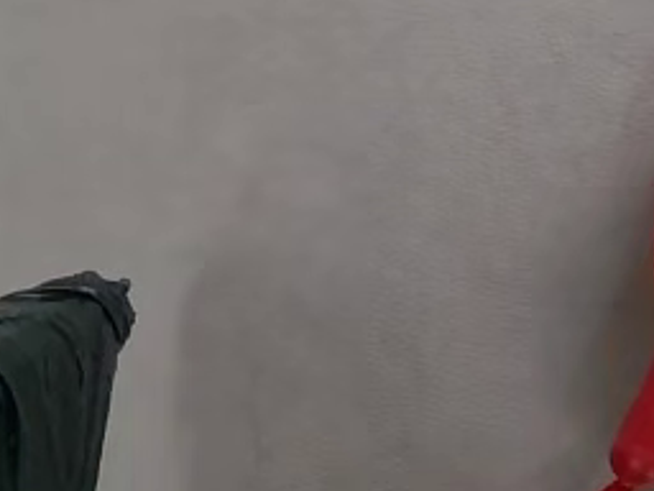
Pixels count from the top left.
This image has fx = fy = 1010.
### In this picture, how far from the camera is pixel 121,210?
125 mm from the camera.

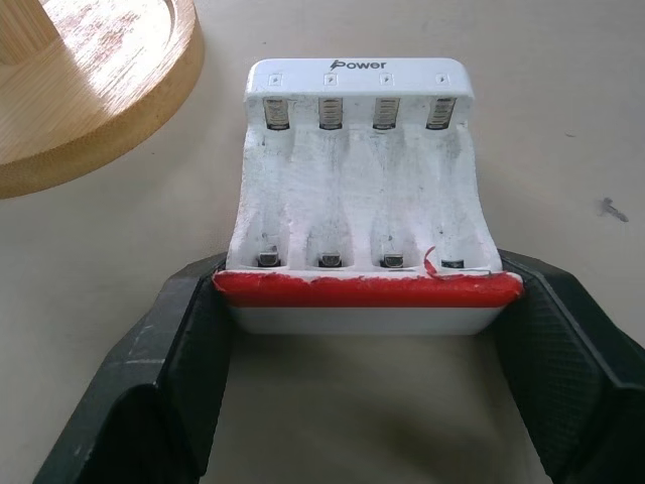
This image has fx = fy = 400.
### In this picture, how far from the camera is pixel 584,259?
94 mm from the camera.

